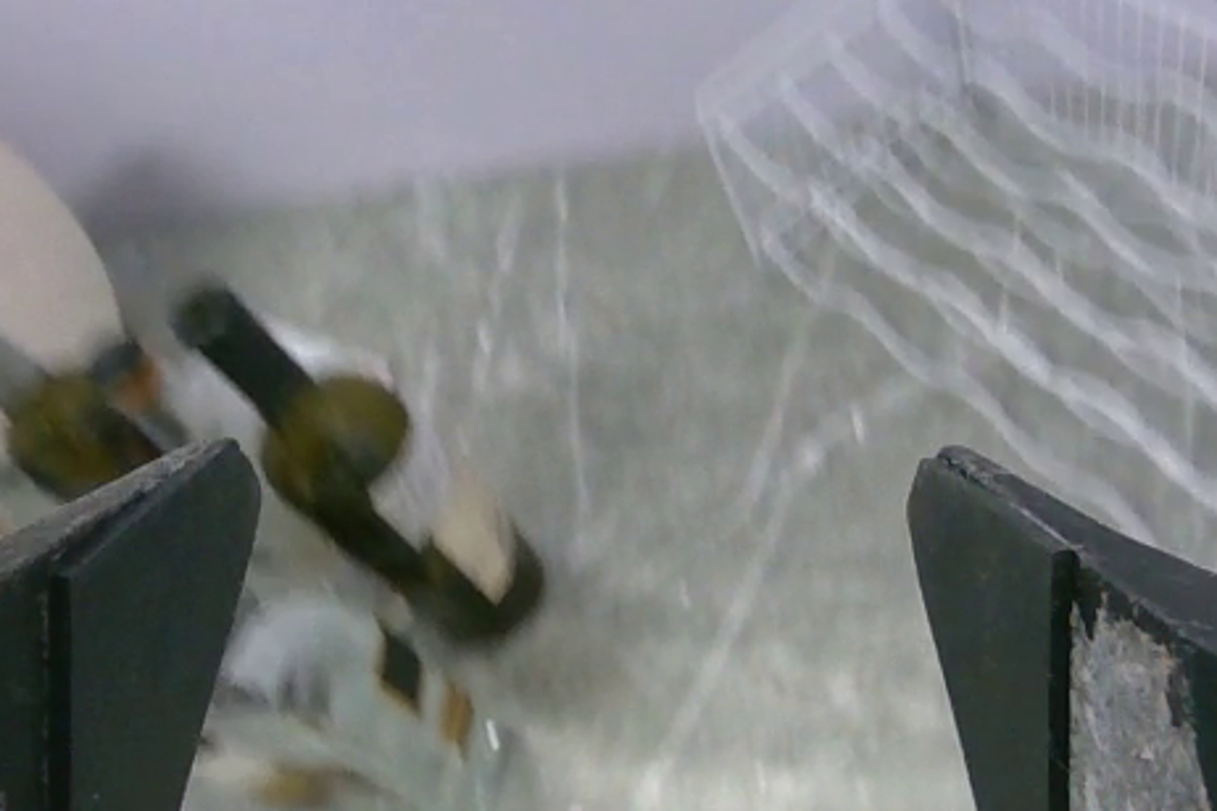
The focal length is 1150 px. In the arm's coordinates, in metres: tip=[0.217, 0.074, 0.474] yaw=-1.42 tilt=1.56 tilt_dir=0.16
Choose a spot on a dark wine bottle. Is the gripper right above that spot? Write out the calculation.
Dark wine bottle: at (359, 467)
Going straight down, the gripper lands: below the picture
Offset right in the picture ~ -0.207 m
Offset up in the picture ~ 0.199 m
Picture right, in the arm's axes = (cos(yaw), sin(yaw)) = (cos(-1.42), sin(-1.42)) = (0.150, -0.989)
Picture up, in the arm's axes = (-sin(yaw), cos(yaw)) = (0.989, 0.150)
Move = offset right * picture right + offset up * picture up = -0.207 * (0.150, -0.989) + 0.199 * (0.989, 0.150) = (0.166, 0.235) m
Goal = tip + move = (0.217, 0.074) + (0.166, 0.235) = (0.383, 0.309) m
Distance to move = sqrt(0.166**2 + 0.235**2) = 0.288 m
Lined up (within 0.02 m)? 0.288 >= 0.02, so no
